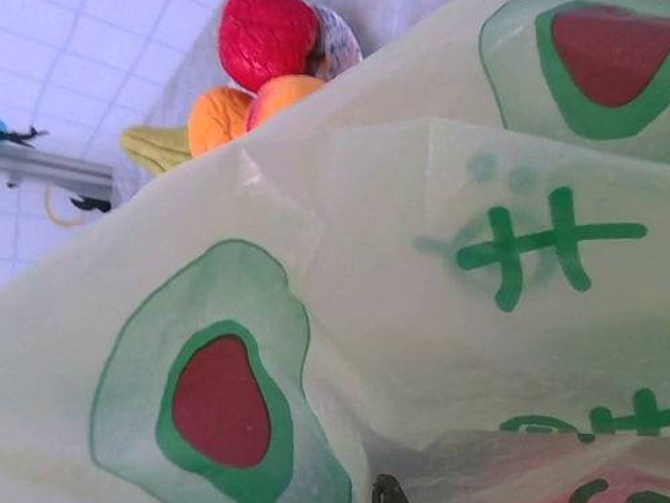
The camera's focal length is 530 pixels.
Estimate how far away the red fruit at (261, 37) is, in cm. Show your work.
Actual span ≈ 5.6 cm
Endpoints: (221, 23), (307, 55)
Span in the image = √((307 - 221)² + (55 - 23)²) = 92 px
Depth = focal length · actual span / span in the image = 530 · 5.6 / 92 = 32.3 cm
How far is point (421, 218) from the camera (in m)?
0.168
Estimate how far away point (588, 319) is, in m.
0.160
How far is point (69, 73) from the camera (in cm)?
63.2
